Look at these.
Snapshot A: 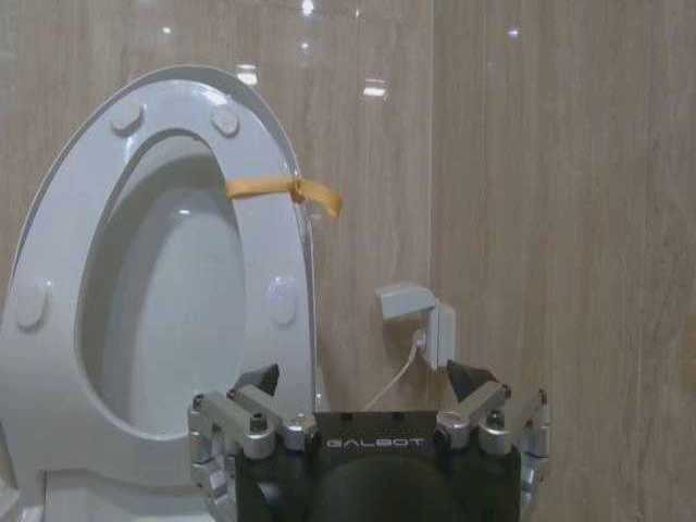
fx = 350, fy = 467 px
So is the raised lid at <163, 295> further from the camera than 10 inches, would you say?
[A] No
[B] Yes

[B] Yes

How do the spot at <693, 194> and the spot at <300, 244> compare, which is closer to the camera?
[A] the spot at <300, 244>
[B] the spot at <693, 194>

[B] the spot at <693, 194>

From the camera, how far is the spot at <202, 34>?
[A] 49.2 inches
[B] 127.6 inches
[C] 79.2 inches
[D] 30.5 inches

[D] 30.5 inches

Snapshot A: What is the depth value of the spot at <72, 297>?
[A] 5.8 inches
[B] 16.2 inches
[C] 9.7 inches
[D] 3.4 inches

[B] 16.2 inches

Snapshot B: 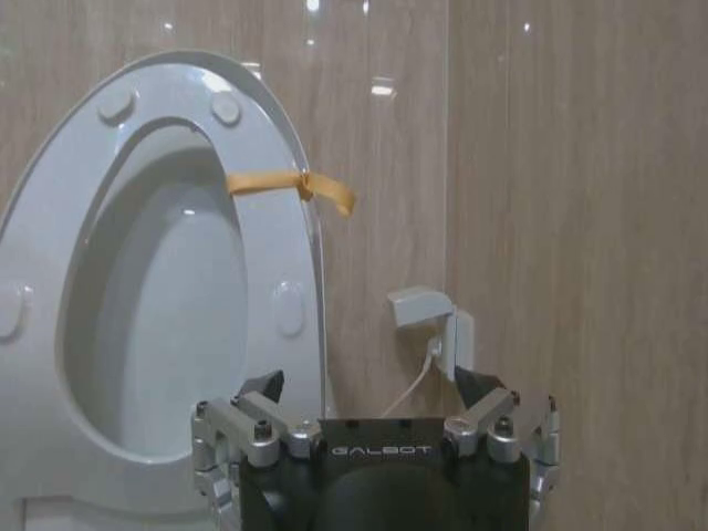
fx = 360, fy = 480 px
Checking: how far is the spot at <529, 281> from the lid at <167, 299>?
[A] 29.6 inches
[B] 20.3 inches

[B] 20.3 inches

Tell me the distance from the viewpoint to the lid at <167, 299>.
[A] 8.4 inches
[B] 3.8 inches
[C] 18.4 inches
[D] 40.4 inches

[C] 18.4 inches

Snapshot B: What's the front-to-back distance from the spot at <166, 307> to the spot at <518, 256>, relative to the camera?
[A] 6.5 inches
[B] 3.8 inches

[B] 3.8 inches

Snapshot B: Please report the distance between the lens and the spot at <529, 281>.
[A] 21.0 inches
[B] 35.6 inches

[A] 21.0 inches

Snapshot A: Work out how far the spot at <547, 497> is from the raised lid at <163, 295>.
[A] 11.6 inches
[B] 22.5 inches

[B] 22.5 inches

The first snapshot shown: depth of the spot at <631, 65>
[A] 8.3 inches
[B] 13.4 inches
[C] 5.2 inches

[B] 13.4 inches

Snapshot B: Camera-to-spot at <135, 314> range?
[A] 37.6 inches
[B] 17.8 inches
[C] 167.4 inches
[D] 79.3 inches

[B] 17.8 inches

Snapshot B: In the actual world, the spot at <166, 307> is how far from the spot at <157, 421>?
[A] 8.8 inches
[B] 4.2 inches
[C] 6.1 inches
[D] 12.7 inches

[B] 4.2 inches

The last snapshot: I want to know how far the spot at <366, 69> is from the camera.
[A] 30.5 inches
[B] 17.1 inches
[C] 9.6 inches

[A] 30.5 inches

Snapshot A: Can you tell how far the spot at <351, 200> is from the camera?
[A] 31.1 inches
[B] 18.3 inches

[A] 31.1 inches

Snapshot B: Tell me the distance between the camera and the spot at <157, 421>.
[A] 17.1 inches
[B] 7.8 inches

[A] 17.1 inches

